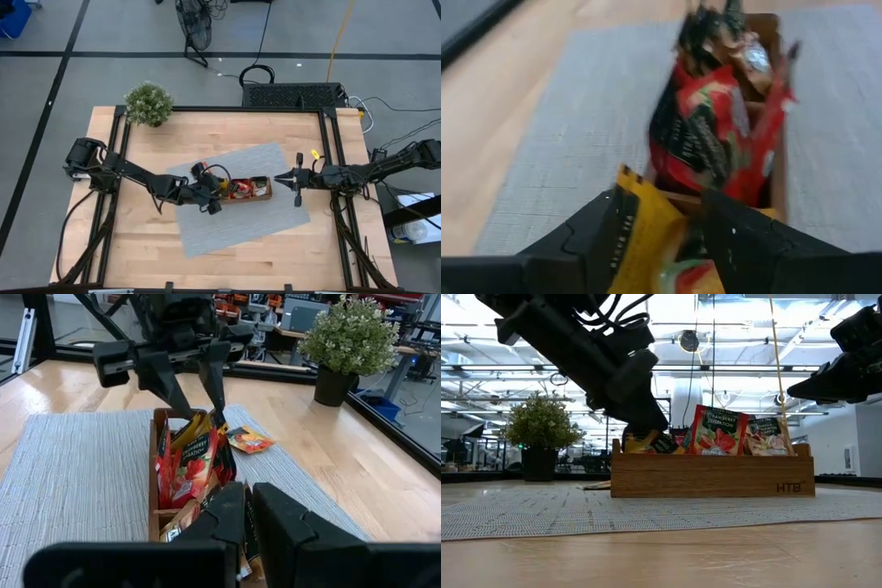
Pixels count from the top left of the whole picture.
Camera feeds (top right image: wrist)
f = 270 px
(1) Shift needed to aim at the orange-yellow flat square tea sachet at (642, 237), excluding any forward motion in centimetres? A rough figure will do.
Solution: left: 1; down: 2
